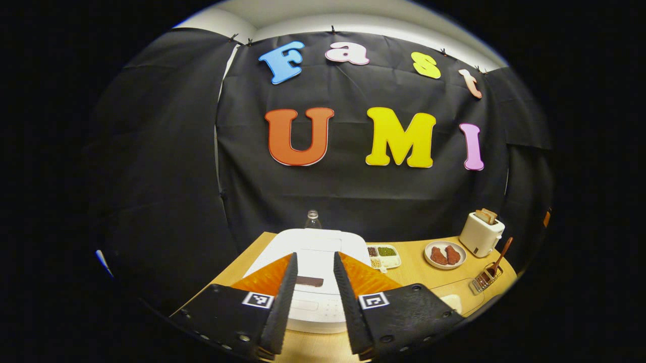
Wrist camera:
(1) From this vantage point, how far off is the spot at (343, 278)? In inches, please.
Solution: 4in
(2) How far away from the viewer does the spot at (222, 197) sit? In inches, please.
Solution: 30in
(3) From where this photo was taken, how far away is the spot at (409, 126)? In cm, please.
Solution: 62cm
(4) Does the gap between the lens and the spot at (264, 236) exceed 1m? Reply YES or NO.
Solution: NO
